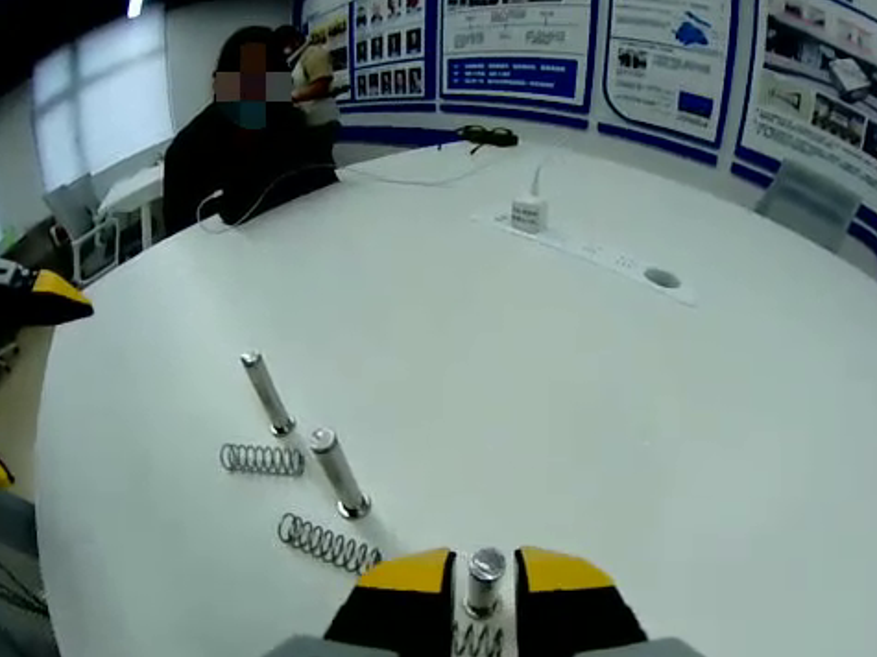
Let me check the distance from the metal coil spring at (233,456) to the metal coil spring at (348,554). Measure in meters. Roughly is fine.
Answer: 0.10 metres
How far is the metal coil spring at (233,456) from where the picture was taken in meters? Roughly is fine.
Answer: 0.19 metres
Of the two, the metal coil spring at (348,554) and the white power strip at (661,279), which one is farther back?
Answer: the white power strip
